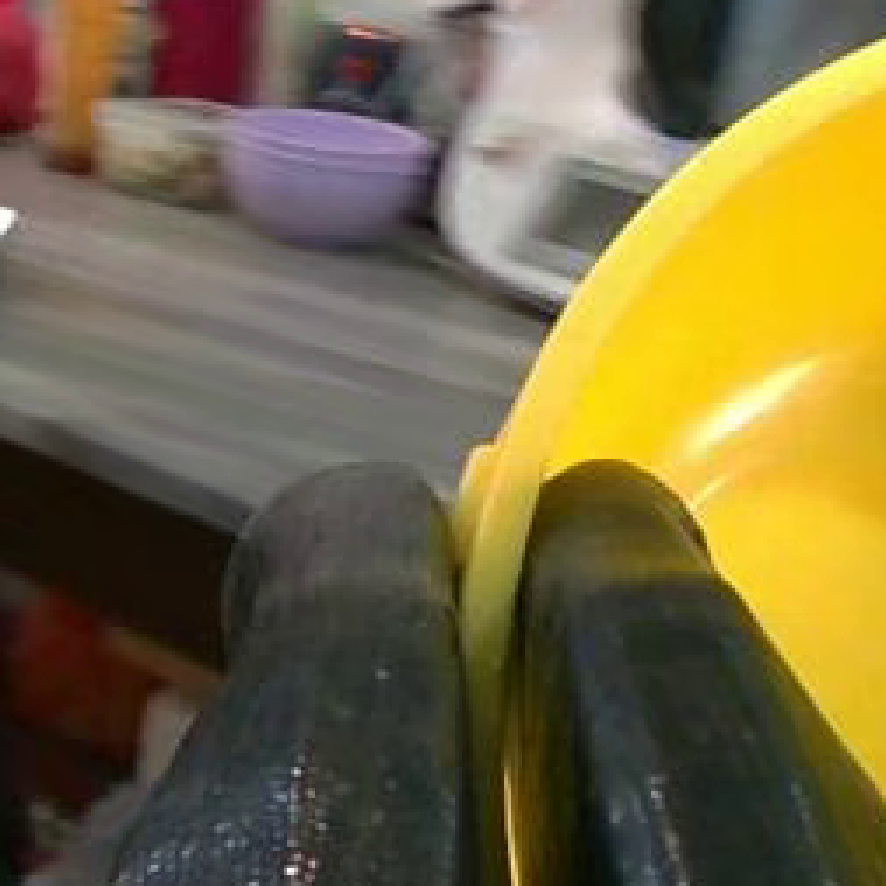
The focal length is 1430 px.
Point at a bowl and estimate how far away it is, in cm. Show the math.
Position in the image: (327, 180)
Edges: (225, 163), (418, 195)
Span in pixels = sqrt((418 - 225)^2 + (195 - 163)^2) = 196 px
Actual span: about 13.3 cm
Distance = focal length * actual span / span in pixels = 1430 * 13.3 / 196 = 97.0 cm
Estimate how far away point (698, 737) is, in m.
0.066
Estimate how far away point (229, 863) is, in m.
0.060
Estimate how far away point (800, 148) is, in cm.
9.8
